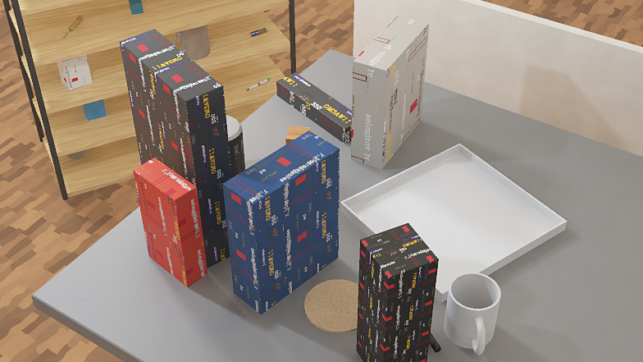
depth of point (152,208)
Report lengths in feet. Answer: 4.1 ft
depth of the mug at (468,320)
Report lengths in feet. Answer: 3.9 ft
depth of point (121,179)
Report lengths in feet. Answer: 8.3 ft
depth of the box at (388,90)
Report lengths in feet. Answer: 4.6 ft
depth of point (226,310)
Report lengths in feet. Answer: 4.2 ft
